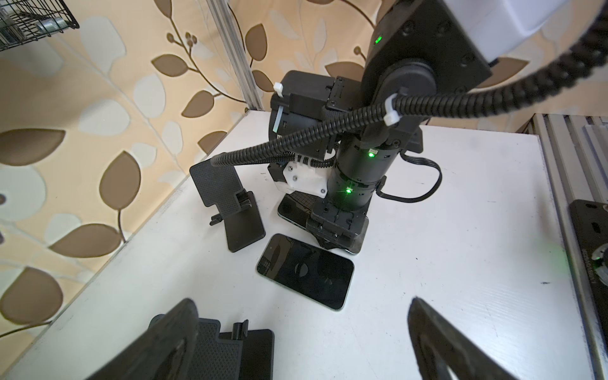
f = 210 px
Give the depth of the table at (460, 263) relative to the camera. Use a full sentence. The distance between the lens and the table at (460, 263) is 29.7 cm.
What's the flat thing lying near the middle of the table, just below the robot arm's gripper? It's a phone with a dark screen.
closest to cam between the point at (542, 215) and the point at (81, 242)? Use a full sentence. Of the two, the point at (542, 215) and the point at (81, 242), the one nearest the camera is the point at (542, 215).
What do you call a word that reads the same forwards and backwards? A palindrome
Does the spare stand at (226, 348) lie beyond 30 cm of the camera? Write 1 for yes and 0 for no. 0
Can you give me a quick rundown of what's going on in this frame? A black robot arm with green indicator lights is reaching down over a white table, next to a phone and some black stands. The wall behind has a leaf-patterned covering. The dark tips of the camera's own gripper show at the bottom edge.
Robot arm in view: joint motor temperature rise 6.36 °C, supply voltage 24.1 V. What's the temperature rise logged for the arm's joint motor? The joint motor's temperature rise is 6.36 °C.
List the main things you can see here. A robot arm with a ribbed cable, phones, black stands, a white table, leaf-patterned wall, part of a wire basket and the gripper's tips.
I need the depth offset of the point at (517, 132) relative to the empty phone stand at (230, 211), please. Use a full sentence. Relative to the empty phone stand at (230, 211), the point at (517, 132) is further back by 11.2 cm.
